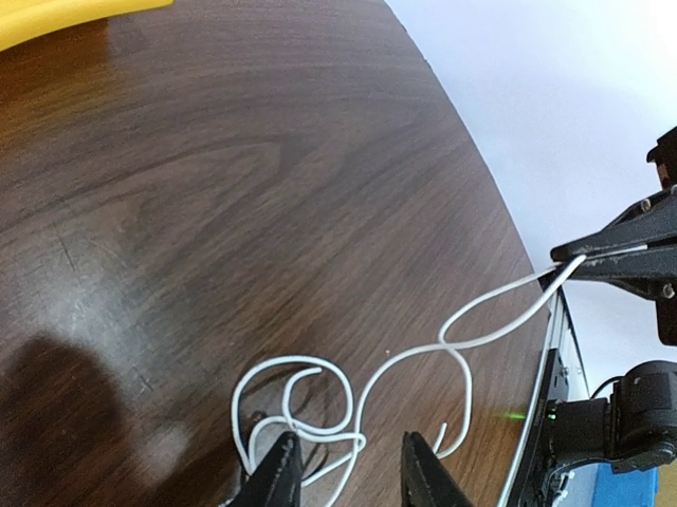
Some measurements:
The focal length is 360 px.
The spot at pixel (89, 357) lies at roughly 3 inches from the camera.
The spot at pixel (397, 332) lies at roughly 7 inches from the camera.
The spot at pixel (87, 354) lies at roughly 3 inches from the camera.
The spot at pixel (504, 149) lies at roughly 15 inches from the camera.
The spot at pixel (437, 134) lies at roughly 11 inches from the camera.
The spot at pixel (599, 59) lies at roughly 11 inches from the camera.
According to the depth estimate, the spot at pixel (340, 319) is 6 inches from the camera.
